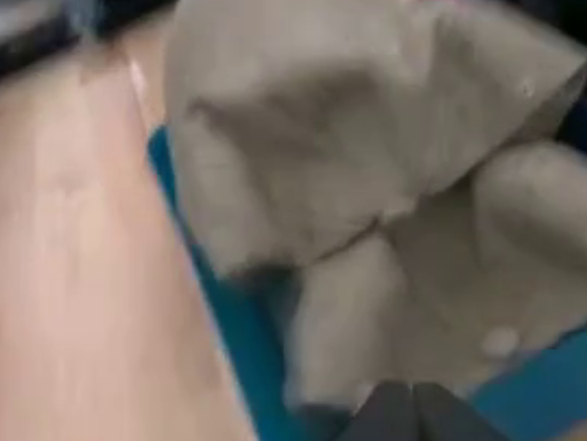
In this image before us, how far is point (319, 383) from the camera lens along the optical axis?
265mm

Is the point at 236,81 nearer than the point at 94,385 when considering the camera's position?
Yes

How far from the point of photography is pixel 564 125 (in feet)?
1.015

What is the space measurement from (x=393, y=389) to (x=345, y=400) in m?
0.169

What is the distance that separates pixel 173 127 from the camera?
1.083 ft

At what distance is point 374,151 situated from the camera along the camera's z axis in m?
0.298

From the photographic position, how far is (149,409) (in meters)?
0.355

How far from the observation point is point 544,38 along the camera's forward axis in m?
0.290

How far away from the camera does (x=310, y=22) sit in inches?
12.22

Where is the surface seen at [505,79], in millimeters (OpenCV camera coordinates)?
(87, -57, 290)

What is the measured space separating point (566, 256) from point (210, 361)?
18.4cm

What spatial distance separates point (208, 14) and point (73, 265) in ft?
0.655

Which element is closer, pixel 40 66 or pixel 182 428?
pixel 182 428

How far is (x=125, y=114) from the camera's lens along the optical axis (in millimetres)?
589

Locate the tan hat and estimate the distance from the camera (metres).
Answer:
(382,156), 0.297 metres

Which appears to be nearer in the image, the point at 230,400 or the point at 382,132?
the point at 382,132

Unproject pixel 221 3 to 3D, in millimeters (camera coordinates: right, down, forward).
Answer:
(-33, -101, 349)

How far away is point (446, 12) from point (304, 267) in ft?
0.399
